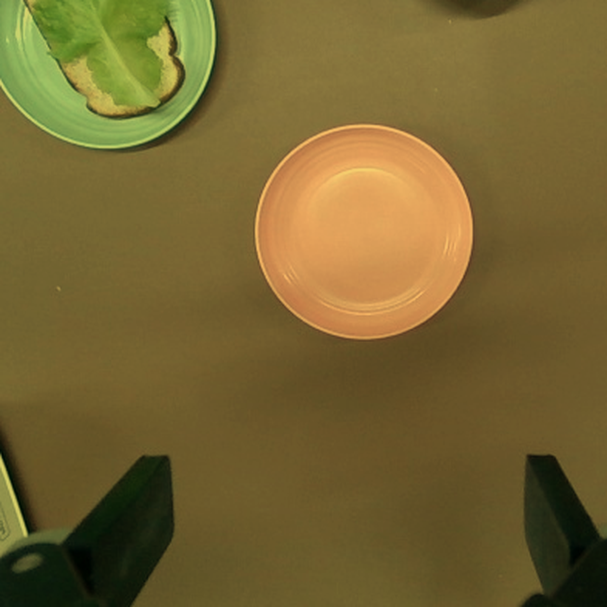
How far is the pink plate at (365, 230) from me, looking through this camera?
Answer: 0.565 m or so.
